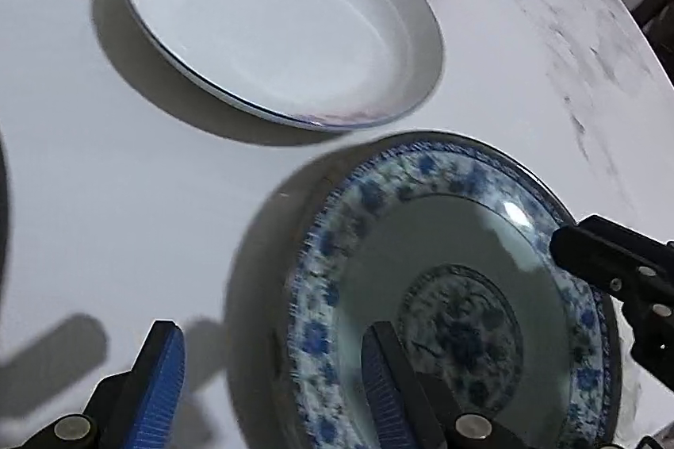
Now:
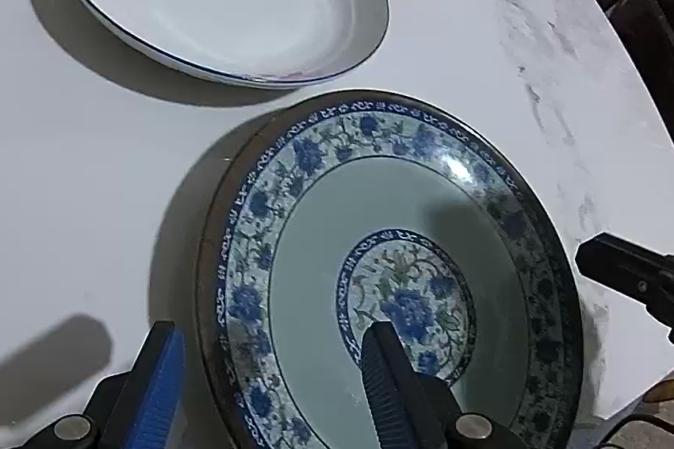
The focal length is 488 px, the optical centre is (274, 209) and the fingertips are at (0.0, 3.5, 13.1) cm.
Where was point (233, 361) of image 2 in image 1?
[302, 392]
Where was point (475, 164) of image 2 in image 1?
[524, 199]
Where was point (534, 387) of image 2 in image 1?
[575, 414]
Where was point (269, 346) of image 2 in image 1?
[335, 377]
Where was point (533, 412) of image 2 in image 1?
[572, 438]
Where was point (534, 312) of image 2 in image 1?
[577, 342]
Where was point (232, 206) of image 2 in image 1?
[302, 246]
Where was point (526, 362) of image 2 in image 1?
[567, 390]
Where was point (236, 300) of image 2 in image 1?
[306, 335]
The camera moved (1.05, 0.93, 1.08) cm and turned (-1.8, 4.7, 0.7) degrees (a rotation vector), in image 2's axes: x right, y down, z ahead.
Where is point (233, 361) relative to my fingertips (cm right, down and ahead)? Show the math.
Match in image 1: (302, 392)
Lens distortion: too large to triangulate
Depth ≈ 14.6 cm
Right of the camera ≈ -1.3 cm
Down from the camera ≈ 4.7 cm
From the fingertips = (right, down, depth) - fingertips = (-1.3, 4.7, 14.6) - (0.0, 3.5, 13.1) = (-1.3, 1.2, 1.5) cm
Between the fingers? maybe
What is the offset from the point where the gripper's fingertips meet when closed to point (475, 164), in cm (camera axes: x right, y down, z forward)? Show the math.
Match in image 1: (524, 199)
Lens distortion: too large to triangulate
Depth ≈ 23.2 cm
Right of the camera ≈ 10.2 cm
Down from the camera ≈ -2.3 cm
From the fingertips = (right, down, depth) - fingertips = (10.2, -2.3, 23.2) - (0.0, 3.5, 13.1) = (10.2, -5.8, 10.1) cm
Between the fingers? no
